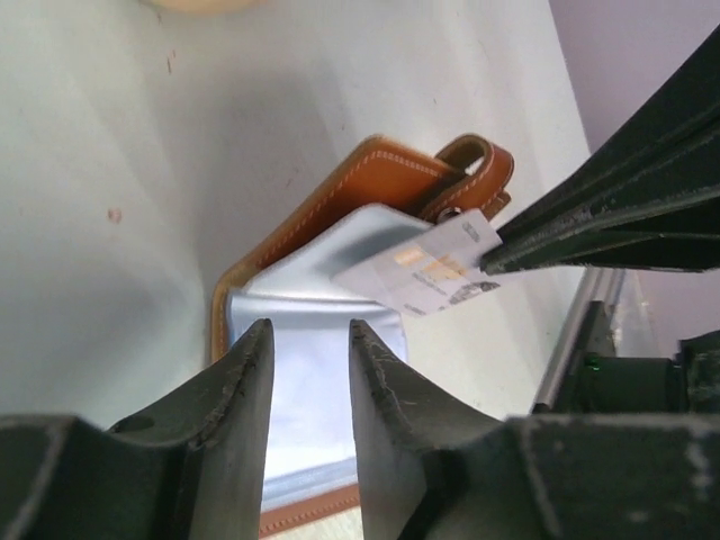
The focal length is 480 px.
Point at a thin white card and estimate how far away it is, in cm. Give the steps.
Position in the image: (423, 276)
Endpoints: (375, 300), (501, 240)
Size in the image = sqrt((501 - 375)^2 + (300 - 240)^2) = 140 px
True size: about 5.1 cm
Depth = focal length * true size / size in the image = 480 * 5.1 / 140 = 17.5 cm
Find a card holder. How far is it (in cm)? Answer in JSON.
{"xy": [394, 186], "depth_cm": 14.1}
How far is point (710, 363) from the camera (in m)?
0.34
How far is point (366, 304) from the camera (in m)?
0.21
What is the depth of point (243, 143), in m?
0.18
